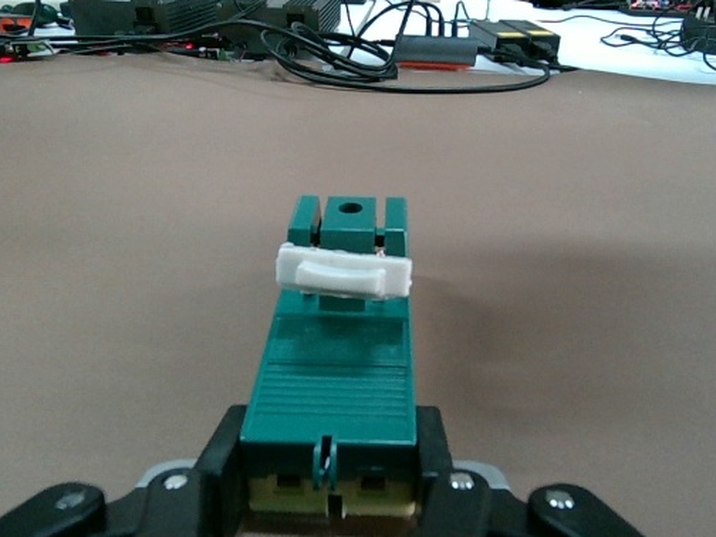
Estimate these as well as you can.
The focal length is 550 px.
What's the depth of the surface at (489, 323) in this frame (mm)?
217 mm
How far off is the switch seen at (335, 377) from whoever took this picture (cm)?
14.9 cm
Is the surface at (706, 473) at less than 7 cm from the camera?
No
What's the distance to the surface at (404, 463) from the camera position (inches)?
5.2 in
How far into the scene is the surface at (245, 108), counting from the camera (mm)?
460 mm
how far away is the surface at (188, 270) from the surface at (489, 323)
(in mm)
134 mm
